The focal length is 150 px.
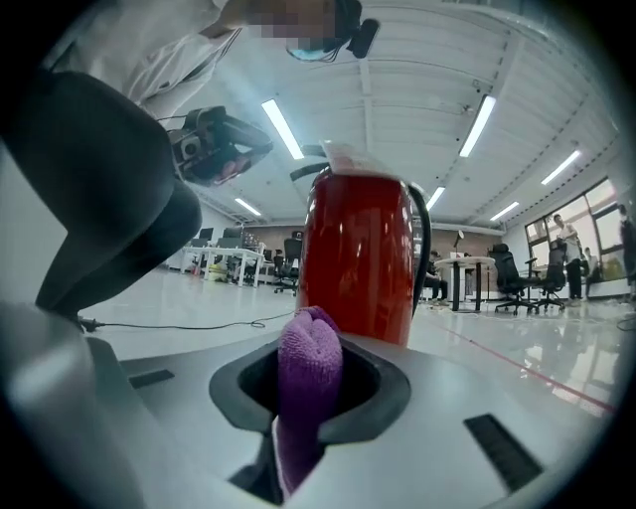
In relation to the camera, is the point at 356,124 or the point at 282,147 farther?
the point at 282,147

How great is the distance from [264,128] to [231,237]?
7.510 feet

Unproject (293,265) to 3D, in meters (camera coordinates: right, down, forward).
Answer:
(-0.370, 0.148, 2.518)

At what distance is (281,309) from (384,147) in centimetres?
316.1

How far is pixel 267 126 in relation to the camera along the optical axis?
2.087 metres

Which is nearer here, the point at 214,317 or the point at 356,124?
the point at 214,317

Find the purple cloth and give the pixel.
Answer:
[308,367]

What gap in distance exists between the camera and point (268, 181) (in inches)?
145.96

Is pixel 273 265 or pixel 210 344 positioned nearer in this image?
pixel 210 344

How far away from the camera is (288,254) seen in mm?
2602

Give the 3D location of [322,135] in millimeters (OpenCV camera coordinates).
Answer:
(128, -2189, 2249)

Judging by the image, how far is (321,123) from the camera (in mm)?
2007

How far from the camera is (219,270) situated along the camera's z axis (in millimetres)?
3142

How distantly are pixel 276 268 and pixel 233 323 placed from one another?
4292mm

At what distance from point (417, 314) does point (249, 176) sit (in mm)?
4524

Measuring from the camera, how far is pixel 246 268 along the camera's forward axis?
346.3 cm

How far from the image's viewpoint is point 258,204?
4.966m

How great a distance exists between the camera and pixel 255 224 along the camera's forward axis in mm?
6285
